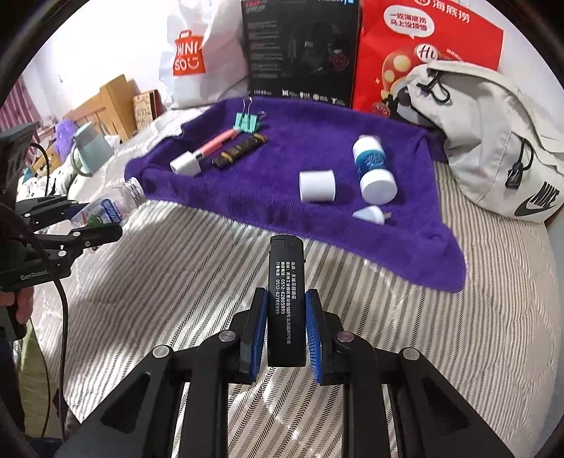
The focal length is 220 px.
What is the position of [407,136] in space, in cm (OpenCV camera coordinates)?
(17.0, -14.3, 24.4)

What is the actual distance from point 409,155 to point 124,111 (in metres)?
0.987

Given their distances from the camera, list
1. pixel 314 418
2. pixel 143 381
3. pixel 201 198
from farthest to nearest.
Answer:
1. pixel 201 198
2. pixel 314 418
3. pixel 143 381

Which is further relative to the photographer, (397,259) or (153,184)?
(153,184)

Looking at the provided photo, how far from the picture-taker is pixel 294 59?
0.287m

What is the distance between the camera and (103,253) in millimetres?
195

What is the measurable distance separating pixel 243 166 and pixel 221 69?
0.867 ft

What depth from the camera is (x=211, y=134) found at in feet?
0.968

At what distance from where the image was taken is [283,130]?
29.0cm

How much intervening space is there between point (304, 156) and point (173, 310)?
0.725 ft

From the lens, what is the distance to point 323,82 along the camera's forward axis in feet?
1.009

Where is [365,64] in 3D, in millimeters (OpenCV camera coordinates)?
(124, -276, 242)

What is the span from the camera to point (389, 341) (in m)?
0.139

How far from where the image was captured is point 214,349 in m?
0.069

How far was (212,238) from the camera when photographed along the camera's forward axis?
0.651 ft

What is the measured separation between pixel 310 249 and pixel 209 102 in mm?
406

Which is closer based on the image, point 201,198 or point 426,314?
point 426,314
